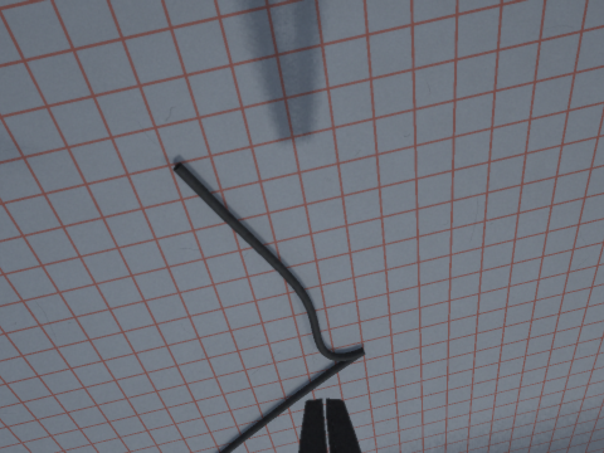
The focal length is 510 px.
### Give me the range from the camera to point (57, 50). [inches] Tell me briefly.
About 4.9in from the camera.

### What distance separates point (381, 190) from the camera? [inches] Answer in a sentence.
It's 6.6in away.

### How far off is point (52, 140) from whoever took this picture? [inches] Answer in a sentence.
I'd say 5.4in.

### How far back from point (305, 44) is point (58, 310) along the optical axis? [inches] Tell me briefly.
Looks like 1.5in.

### Which is nearest the camera out of point (507, 394) and point (8, 205)? Answer in a sentence.
It looks like point (8, 205) is nearer.

